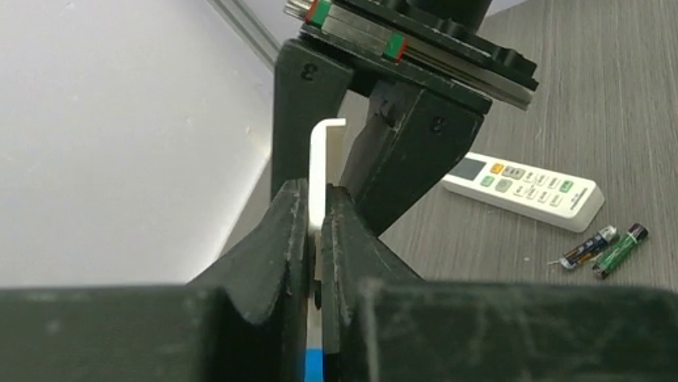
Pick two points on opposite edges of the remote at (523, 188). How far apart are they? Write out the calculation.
Real size ≈ 3.9 cm
Edge pixels: (515, 213), (531, 166)
Size in pixels = √((531 − 515)² + (213 − 166)²) = 50 px
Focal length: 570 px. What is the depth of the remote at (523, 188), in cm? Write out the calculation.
Depth = focal length × real size / size in pixels = 570 × 3.9 / 50 = 44.5 cm
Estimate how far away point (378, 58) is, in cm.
16.7
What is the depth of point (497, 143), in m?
0.53
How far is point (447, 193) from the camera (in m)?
0.53
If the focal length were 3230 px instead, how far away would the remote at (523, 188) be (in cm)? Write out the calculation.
Depth = focal length × real size / size in pixels = 3230 × 3.9 / 50 = 251.9 cm
